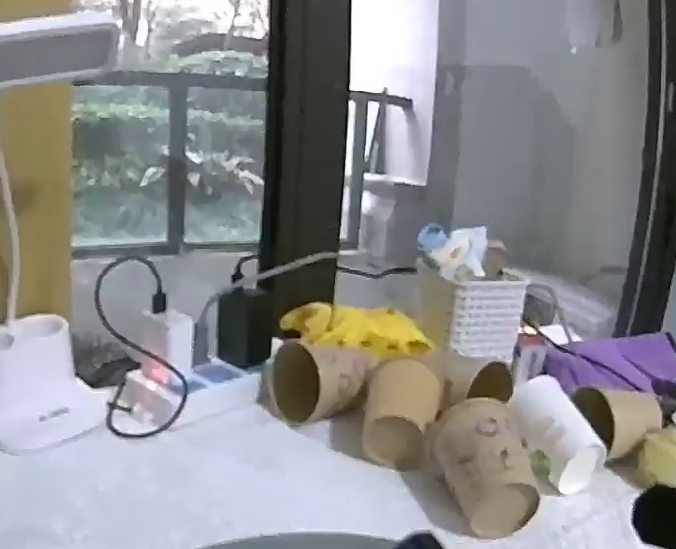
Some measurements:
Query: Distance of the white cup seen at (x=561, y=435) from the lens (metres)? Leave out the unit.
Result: 0.461
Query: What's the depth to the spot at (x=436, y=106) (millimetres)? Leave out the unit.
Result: 819
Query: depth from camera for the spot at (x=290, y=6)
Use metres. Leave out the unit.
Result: 0.641
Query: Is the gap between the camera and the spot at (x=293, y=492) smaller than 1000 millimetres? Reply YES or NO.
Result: YES
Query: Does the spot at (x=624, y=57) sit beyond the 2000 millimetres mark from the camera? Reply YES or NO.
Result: NO
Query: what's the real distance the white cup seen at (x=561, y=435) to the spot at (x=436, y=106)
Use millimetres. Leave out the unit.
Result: 502
